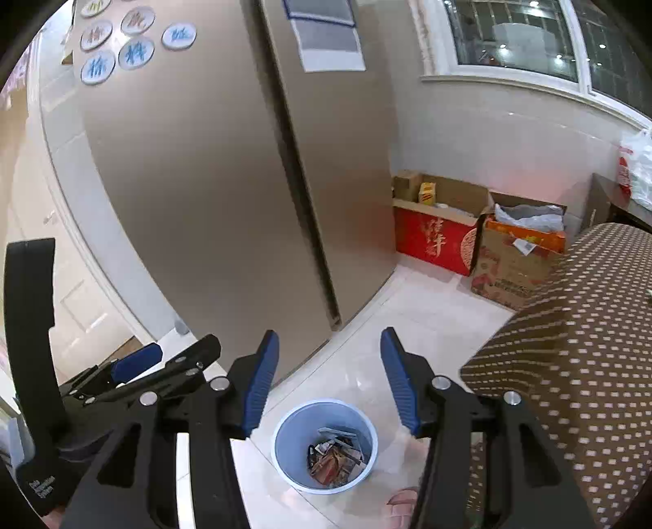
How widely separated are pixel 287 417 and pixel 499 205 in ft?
3.439

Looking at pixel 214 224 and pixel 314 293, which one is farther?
pixel 314 293

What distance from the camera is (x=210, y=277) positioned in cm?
54.2

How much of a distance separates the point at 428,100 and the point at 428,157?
0.303m

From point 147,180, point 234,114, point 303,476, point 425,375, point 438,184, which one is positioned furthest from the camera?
point 438,184

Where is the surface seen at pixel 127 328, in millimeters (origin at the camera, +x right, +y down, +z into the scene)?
(-1218, 343, 1129)

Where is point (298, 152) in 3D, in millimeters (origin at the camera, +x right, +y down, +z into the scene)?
(-78, -309, 591)

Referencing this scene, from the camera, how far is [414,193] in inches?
44.00

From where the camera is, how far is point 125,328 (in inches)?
43.97

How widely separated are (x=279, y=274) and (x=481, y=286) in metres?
0.857

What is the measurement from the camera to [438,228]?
3.525ft

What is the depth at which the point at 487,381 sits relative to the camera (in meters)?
0.255

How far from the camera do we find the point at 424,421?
0.066 m

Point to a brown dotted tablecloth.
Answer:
(579, 346)

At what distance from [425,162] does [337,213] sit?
705 millimetres

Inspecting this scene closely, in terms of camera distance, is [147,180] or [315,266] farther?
[315,266]

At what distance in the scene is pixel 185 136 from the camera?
0.380 metres

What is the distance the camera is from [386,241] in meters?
1.070
